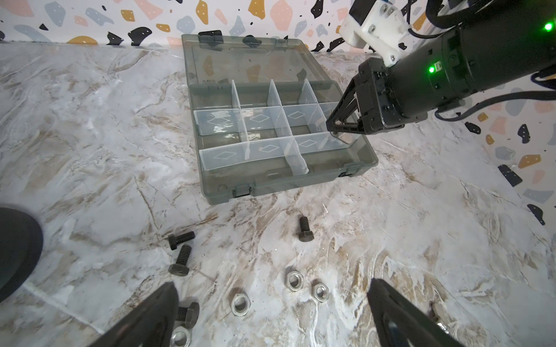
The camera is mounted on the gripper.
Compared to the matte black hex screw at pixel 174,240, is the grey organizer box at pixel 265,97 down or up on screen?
up
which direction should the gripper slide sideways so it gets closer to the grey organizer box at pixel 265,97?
left
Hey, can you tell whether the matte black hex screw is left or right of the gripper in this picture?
left
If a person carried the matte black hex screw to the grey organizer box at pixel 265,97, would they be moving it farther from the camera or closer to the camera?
farther
